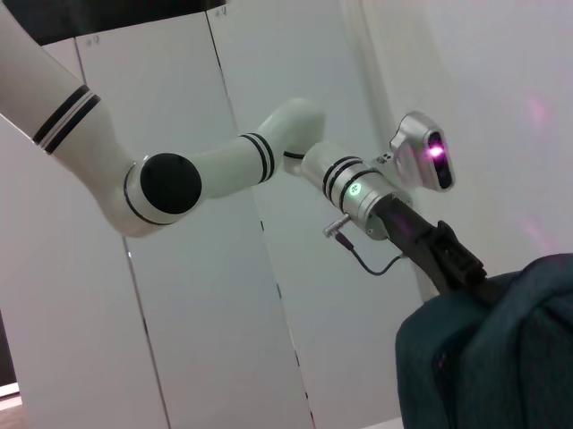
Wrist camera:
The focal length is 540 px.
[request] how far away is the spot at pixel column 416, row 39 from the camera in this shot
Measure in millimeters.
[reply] 1130
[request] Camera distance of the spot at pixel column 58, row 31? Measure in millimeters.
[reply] 4093
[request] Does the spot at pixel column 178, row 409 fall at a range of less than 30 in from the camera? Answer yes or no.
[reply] no
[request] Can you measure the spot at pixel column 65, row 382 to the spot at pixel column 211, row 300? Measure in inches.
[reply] 17.0
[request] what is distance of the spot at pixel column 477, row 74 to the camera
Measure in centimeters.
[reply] 94.0
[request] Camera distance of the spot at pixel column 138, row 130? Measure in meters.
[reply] 1.552
